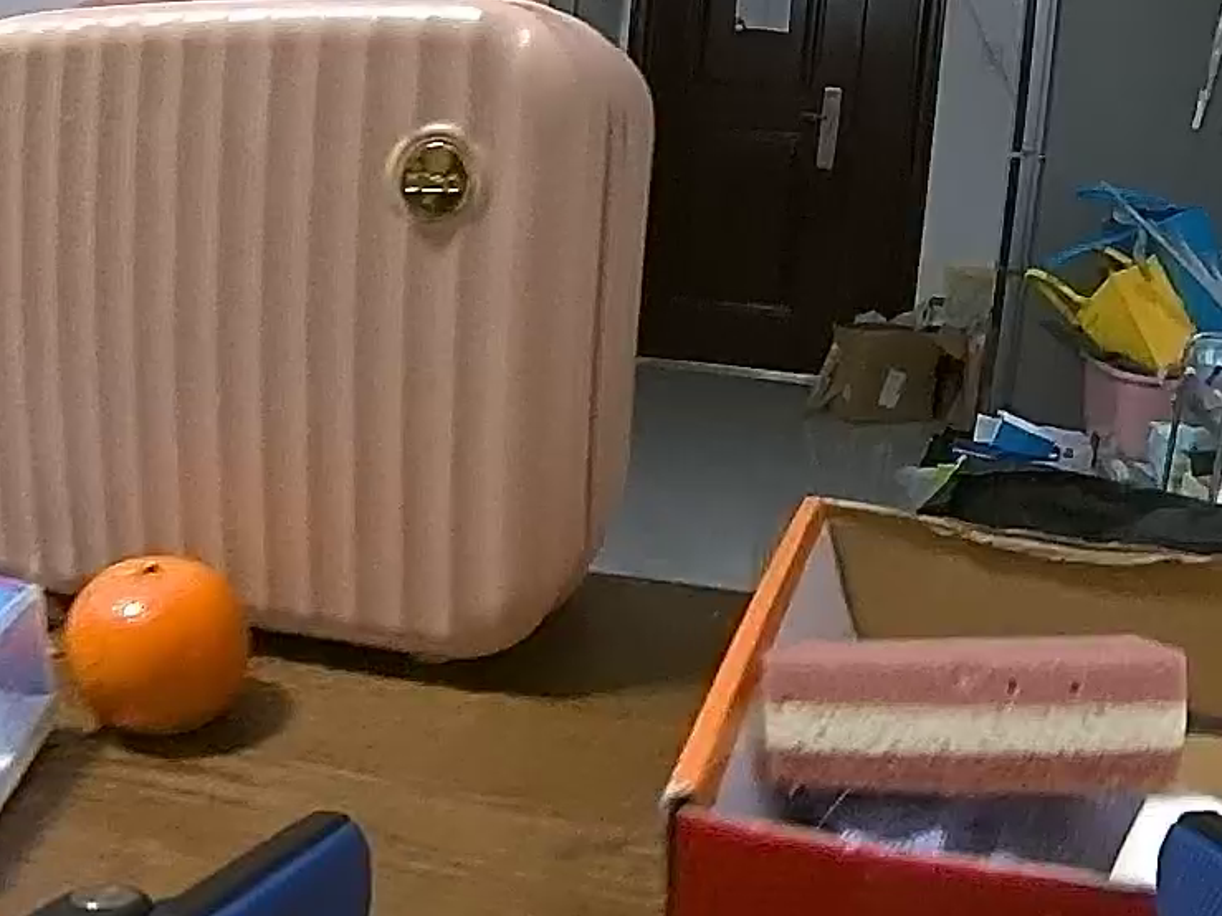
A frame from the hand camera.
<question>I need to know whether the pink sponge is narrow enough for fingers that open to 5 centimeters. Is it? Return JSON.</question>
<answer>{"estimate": true}</answer>
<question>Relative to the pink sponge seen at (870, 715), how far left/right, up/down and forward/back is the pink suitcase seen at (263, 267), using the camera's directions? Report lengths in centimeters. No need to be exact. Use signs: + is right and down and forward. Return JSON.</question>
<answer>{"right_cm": -19, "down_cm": -13, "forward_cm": 11}</answer>
